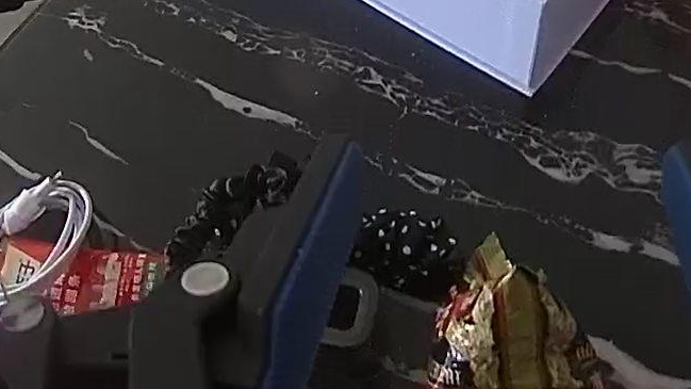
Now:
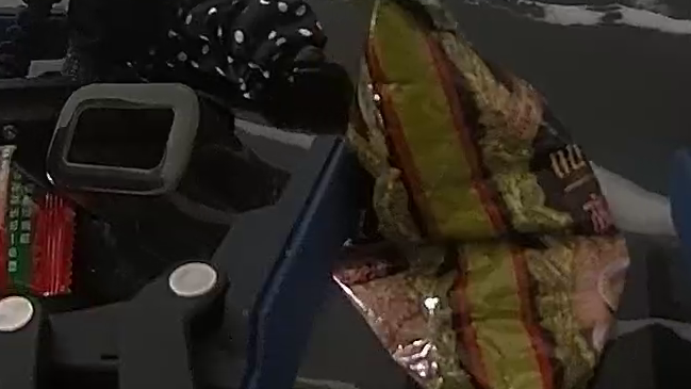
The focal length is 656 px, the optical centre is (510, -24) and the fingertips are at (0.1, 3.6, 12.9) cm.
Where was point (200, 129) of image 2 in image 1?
[378, 306]
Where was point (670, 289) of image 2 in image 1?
out of view
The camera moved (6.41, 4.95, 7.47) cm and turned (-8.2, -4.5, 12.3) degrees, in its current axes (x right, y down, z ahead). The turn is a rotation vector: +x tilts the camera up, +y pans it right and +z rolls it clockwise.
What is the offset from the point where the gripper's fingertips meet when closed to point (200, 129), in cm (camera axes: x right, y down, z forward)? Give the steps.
Same point in image 1: (378, 306)
Lens distortion: too large to triangulate
Depth ≈ 13.2 cm
Right of the camera ≈ -6.9 cm
Down from the camera ≈ 3.4 cm
From the fingertips = (right, down, depth) − fingertips = (-6.9, 3.4, 13.2) − (0.1, 3.6, 12.9) = (-7.0, -0.2, 0.3) cm
If I closed now, would that point be between the fingertips? no
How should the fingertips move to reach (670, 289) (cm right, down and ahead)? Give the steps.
Same point in image 1: out of view, so can't triangulate
Depth ≈ 13.8 cm
Right of the camera ≈ 3.7 cm
Down from the camera ≈ 7.3 cm
From the fingertips = (right, down, depth) − fingertips = (3.7, 7.3, 13.8) − (0.1, 3.6, 12.9) = (3.6, 3.7, 0.9) cm
If I closed now, would that point be between the fingertips? no
